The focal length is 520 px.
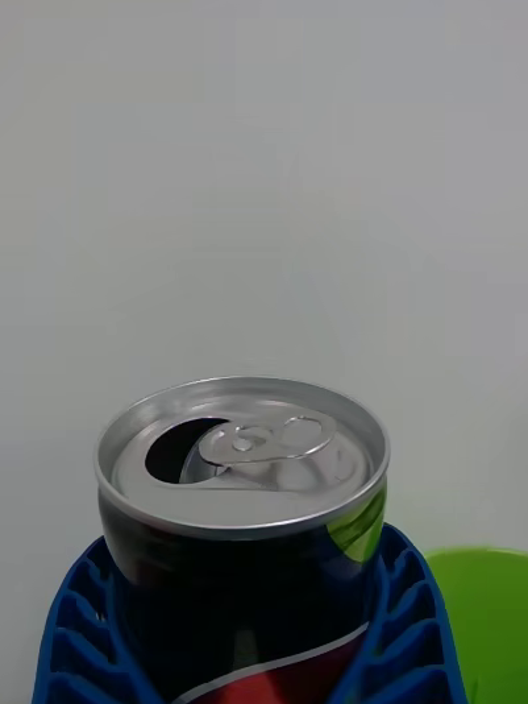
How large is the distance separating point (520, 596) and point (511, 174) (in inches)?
11.20

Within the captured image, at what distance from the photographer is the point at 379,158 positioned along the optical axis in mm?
299

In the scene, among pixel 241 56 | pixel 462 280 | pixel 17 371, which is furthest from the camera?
pixel 462 280

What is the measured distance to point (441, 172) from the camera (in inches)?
12.84

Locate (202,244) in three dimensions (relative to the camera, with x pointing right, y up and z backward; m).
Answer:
(-0.030, 0.052, -0.253)

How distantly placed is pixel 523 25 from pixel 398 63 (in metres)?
0.112

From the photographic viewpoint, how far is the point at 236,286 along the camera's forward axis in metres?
0.267

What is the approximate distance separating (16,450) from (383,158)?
0.249m

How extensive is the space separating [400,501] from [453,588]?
6.4 centimetres

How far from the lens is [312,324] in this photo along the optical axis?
0.297m

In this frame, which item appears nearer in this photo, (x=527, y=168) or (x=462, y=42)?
(x=462, y=42)

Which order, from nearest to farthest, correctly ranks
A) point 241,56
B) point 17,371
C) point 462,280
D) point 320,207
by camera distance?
point 17,371, point 241,56, point 320,207, point 462,280

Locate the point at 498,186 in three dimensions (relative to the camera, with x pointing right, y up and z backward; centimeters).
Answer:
(16.0, 11.3, -35.5)

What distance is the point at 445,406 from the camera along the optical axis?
37.8 centimetres

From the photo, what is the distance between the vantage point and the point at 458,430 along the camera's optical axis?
0.391 m

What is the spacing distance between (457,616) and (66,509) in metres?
0.268

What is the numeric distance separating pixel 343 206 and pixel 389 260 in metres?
0.048

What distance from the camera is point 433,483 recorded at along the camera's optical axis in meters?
0.389

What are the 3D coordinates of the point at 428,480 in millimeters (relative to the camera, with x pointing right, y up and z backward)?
(122, -96, -385)

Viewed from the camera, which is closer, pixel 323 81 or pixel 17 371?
pixel 17 371

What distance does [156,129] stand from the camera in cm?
23.2

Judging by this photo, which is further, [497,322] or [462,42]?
[497,322]

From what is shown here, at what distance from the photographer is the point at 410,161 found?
12.26 inches
